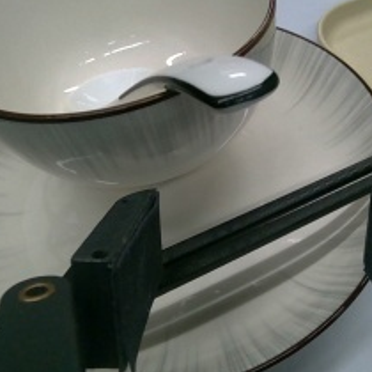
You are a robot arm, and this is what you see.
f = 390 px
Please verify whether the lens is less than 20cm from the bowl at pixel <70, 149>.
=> Yes.
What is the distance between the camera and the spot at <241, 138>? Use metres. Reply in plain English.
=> The spot at <241, 138> appears at a camera distance of 0.182m.
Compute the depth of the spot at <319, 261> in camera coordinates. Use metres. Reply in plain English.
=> The camera sees the spot at <319, 261> at a depth of 0.135m.
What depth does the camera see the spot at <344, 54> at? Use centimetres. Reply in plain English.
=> The spot at <344, 54> sits 21.4cm from the camera.
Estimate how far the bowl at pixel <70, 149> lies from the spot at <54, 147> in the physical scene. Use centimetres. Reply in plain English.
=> The distance of the spot at <54, 147> from the bowl at pixel <70, 149> is about 0.5cm.
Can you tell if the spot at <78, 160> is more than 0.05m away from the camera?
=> Yes.
